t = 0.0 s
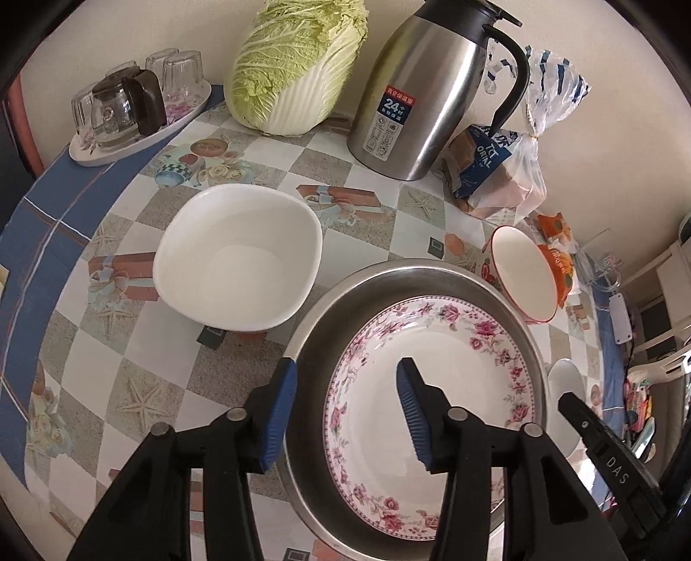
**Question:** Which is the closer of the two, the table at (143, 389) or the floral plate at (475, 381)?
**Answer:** The table, it seems.

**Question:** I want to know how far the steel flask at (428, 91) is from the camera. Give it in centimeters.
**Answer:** Maybe 20.6 centimetres.

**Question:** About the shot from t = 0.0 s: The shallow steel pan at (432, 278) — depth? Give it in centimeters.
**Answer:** Maybe 19.5 centimetres.

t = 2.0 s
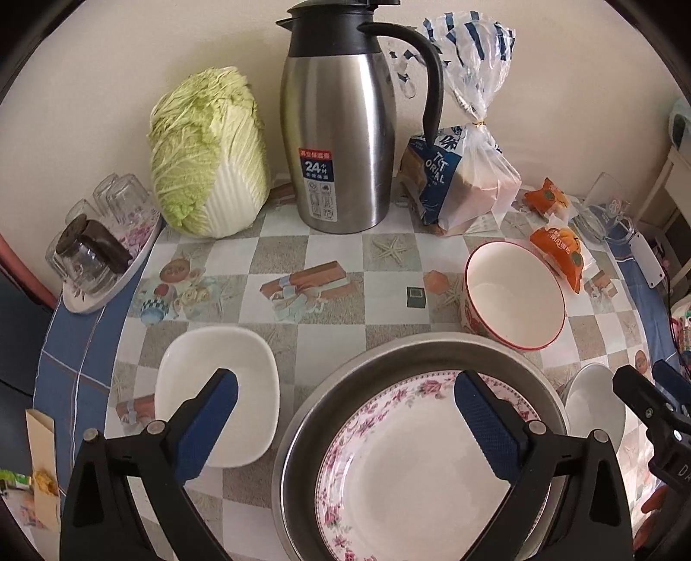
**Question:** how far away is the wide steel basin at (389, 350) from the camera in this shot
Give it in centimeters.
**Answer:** Approximately 18.7 centimetres.

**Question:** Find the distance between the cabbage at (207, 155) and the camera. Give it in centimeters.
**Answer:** Estimated at 19.9 centimetres.

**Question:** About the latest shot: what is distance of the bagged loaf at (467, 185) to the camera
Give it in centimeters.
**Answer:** Roughly 22.9 centimetres.

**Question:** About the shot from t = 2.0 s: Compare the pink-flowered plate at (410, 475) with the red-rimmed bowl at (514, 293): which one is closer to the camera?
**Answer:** Going with the pink-flowered plate.

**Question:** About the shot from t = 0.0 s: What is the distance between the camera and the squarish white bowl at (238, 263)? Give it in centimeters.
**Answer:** Roughly 21.6 centimetres.

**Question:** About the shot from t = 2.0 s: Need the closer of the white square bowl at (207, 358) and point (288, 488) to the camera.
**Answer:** Point (288, 488) is nearer the lens.

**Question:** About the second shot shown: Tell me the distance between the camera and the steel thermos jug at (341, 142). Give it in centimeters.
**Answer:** Around 21.9 centimetres.

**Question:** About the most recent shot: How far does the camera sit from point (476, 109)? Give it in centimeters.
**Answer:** Looks like 18.8 centimetres.

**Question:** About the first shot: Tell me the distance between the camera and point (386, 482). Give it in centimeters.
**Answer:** 14.3 centimetres.

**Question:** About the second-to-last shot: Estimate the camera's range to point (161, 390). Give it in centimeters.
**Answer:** It's roughly 15.9 centimetres from the lens.

